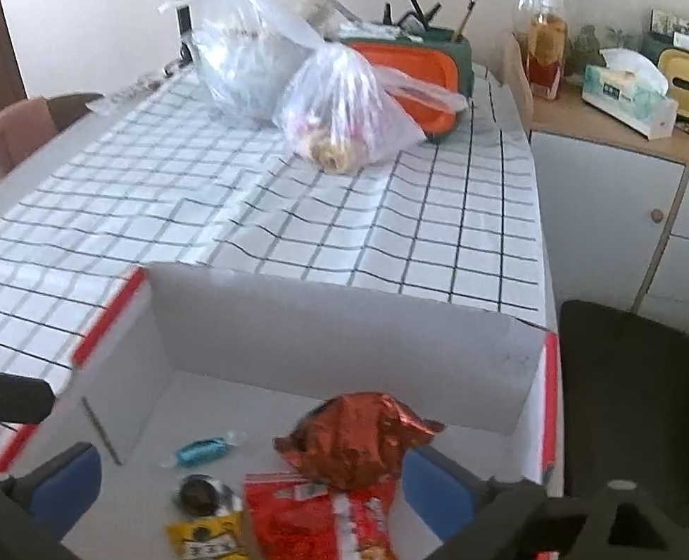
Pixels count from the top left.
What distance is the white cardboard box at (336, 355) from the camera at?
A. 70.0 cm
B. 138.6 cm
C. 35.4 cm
C
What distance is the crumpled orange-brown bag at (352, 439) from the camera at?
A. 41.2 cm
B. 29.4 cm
B
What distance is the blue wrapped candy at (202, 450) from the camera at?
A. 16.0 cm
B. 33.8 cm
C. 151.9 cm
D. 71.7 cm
B
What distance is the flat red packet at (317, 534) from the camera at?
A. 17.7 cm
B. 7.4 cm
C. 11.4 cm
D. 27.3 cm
D
